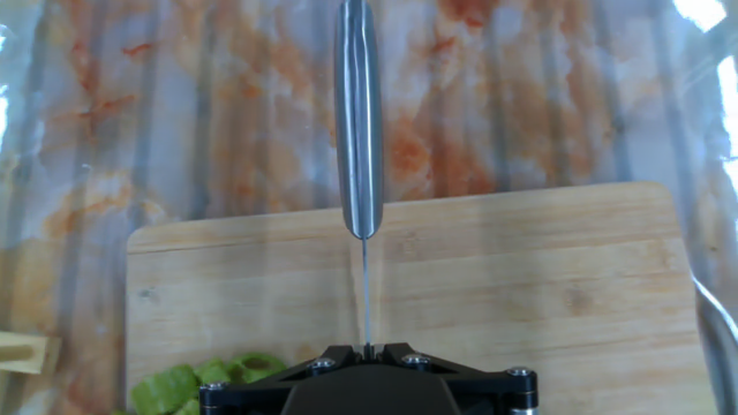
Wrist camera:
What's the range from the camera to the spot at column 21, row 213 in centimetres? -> 34.3 cm from the camera.
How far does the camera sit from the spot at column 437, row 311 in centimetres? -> 30.8 cm.
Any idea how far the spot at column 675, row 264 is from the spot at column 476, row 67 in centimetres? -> Roughly 17.9 cm in a straight line.
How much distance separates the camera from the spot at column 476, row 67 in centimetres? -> Around 36.6 cm.
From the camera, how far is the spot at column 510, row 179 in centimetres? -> Maybe 34.6 cm.
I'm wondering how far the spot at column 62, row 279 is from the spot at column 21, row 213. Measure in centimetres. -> I get 5.5 cm.
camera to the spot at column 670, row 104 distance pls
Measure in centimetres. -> 35.7 cm from the camera.
